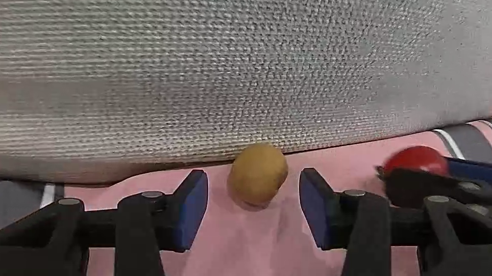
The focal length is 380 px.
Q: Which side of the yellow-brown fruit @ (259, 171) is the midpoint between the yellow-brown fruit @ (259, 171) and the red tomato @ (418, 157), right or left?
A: right
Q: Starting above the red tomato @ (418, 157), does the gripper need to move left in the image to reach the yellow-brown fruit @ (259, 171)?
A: yes
